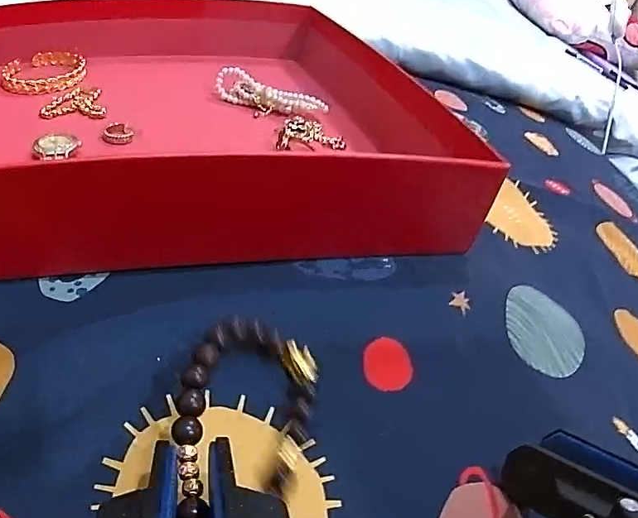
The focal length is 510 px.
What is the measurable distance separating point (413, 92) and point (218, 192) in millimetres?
149

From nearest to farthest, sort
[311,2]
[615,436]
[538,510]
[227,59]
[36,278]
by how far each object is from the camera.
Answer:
1. [538,510]
2. [36,278]
3. [615,436]
4. [227,59]
5. [311,2]

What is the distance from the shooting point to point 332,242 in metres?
0.201

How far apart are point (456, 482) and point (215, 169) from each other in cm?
12.6

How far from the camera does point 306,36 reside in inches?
14.69

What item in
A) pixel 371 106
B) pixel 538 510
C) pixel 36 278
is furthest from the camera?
pixel 371 106

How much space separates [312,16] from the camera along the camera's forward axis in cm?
36.3

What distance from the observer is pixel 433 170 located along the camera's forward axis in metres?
0.192

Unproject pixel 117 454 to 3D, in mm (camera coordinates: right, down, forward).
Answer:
(-54, 54, 124)

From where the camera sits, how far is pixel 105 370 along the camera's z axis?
14.2cm

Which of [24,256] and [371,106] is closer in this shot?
[24,256]

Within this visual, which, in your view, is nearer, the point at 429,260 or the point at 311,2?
the point at 429,260

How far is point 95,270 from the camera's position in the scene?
0.556 feet

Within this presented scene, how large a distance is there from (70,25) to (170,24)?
72 millimetres

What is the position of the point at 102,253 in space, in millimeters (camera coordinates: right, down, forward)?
(-74, -3, 165)

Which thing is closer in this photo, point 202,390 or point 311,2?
point 202,390

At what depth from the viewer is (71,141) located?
0.225 metres

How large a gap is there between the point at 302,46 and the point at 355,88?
0.294 ft

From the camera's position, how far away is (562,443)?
0.510 feet

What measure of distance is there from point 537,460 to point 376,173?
11.1cm

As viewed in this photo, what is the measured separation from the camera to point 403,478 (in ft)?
0.478

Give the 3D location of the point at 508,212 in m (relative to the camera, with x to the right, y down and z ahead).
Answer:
(0.114, -0.030, 0.289)

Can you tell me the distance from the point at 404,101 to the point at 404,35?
0.195m
